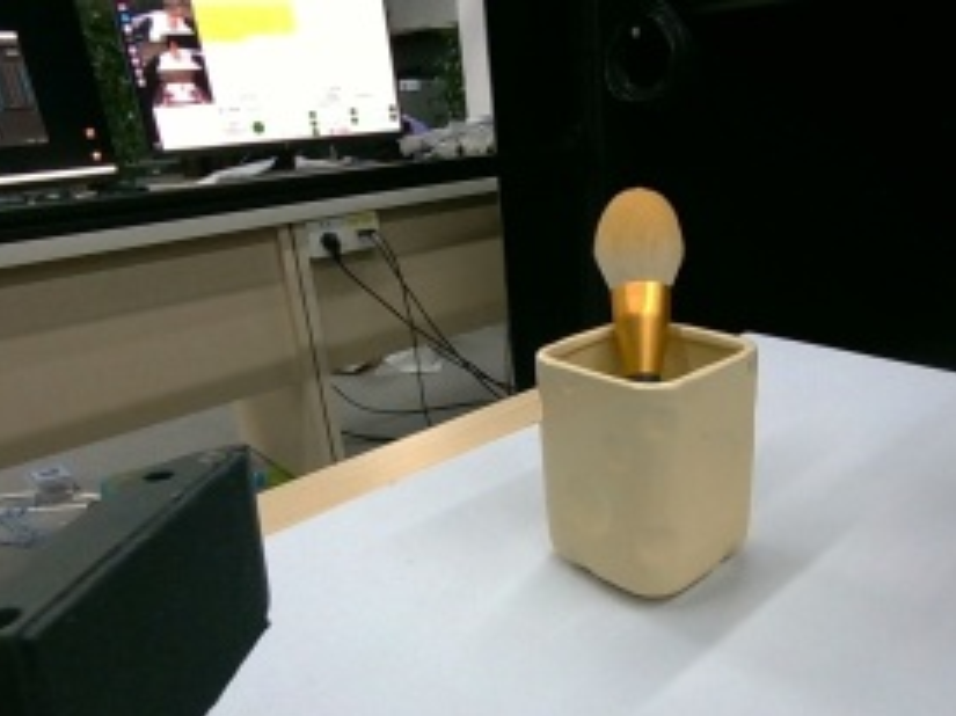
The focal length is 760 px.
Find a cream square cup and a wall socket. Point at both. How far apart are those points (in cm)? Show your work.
Cream square cup: pixel (644, 443), depth ≈ 30.7 cm
Wall socket: pixel (349, 224), depth ≈ 154.6 cm
Difference across the image ≈ 62.1 cm
Depth difference = 154.6 − 30.7 = 123.9 cm
Straight-line distance = √(difference across the image² + depth difference²) = √(62.1² + 123.9²) = 138.6 cm
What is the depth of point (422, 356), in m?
1.90
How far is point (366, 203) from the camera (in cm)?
154.2
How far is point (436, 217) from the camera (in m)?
1.69
